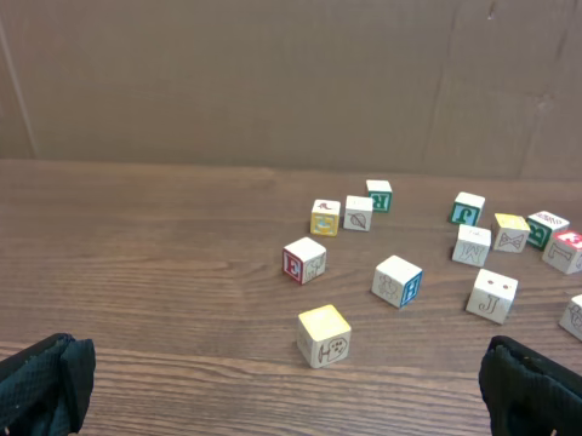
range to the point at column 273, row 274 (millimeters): 387
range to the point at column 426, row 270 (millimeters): 402
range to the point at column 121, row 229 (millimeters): 450
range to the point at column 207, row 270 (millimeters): 390
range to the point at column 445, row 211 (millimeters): 512
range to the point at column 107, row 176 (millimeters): 577
